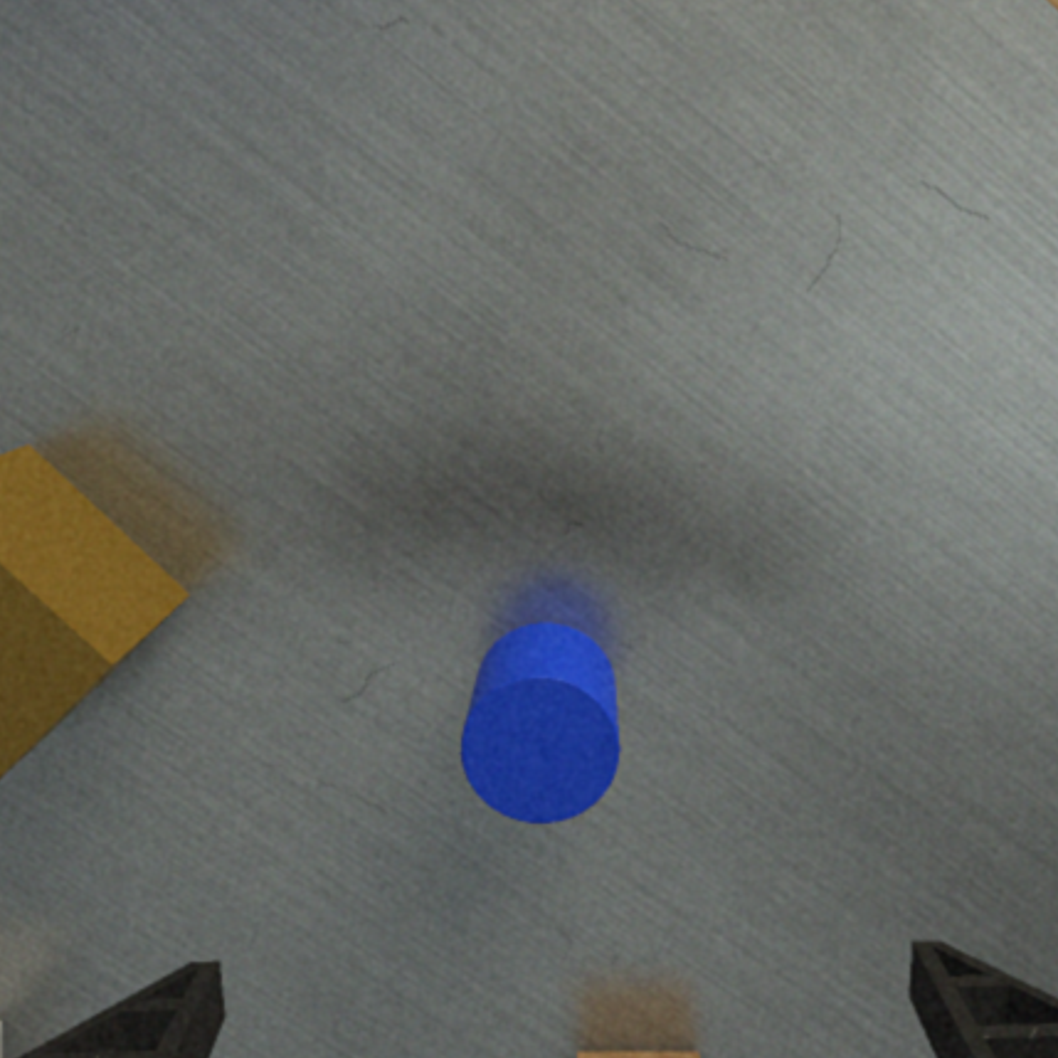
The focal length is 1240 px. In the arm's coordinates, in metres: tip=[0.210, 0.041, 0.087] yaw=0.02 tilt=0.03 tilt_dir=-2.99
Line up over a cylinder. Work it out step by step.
Cylinder: pixel (541, 726)
Spot straight below the gripper: (574, 757)
Gap right in the image ≈ -0.006 m
Gap up in the image ≈ 0.007 m
Image right, in the arm's axes = (cos(yaw), sin(yaw)) = (cos(0.02), sin(0.02)) = (1.000, 0.020)
Image up, in the arm's axes = (-sin(yaw), cos(yaw)) = (-0.020, 1.000)
Move = gap right × image right + gap up × image up = -0.006 × (1.000, 0.020) + 0.007 × (-0.020, 1.000) = (-0.006, 0.007) m
New position = tip + move = (0.210, 0.041) + (-0.006, 0.007) = (0.204, 0.048) m
Length of the move = √((-0.006)² + 0.007²) = 0.009 m
Lined up before moving (within 0.02 m)? 0.009 < 0.02, so yes
